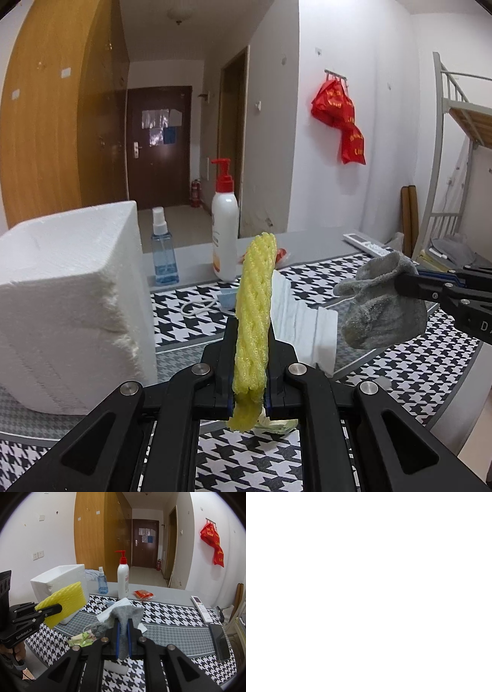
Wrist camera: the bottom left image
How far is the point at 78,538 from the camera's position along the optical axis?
1236mm

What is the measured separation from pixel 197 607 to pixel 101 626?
16.22 inches

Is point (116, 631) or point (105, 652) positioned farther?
point (116, 631)

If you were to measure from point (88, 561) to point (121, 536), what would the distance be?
1.12m

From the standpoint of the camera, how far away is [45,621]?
13.4 cm

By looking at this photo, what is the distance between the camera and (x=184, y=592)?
0.45m

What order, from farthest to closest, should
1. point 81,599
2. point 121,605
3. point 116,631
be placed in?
point 121,605 > point 81,599 > point 116,631

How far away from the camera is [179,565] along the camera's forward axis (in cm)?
145.2

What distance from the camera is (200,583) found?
1.04 meters

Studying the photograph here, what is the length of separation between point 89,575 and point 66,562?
0.47 m

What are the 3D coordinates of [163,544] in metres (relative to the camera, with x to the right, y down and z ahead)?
(1.469, -1.894, 2.805)

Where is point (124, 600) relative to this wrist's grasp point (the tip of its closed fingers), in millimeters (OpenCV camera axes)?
(2, -26, 175)

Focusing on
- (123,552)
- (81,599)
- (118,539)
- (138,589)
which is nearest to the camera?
(81,599)

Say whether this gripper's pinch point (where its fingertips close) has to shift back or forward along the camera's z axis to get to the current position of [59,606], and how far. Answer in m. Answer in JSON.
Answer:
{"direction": "forward", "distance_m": 0.023}

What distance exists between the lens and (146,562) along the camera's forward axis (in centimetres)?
356.2

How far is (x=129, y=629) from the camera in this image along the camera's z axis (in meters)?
0.09

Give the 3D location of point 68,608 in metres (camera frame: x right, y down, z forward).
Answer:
(-0.114, 0.024, 0.172)

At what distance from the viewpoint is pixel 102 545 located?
1250 mm

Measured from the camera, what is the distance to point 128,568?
0.35 m

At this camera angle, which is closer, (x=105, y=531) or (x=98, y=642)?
(x=98, y=642)

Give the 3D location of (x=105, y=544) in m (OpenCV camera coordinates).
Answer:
(-0.269, -0.803, 1.282)

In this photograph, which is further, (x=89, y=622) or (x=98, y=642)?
(x=89, y=622)

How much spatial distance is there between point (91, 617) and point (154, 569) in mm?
3667

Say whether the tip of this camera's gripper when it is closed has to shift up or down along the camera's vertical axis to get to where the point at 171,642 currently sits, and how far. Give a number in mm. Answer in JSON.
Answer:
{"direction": "down", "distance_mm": 92}

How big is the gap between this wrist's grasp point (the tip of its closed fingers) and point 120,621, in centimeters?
2.5

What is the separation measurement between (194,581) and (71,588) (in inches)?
57.27

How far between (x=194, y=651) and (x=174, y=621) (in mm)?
132
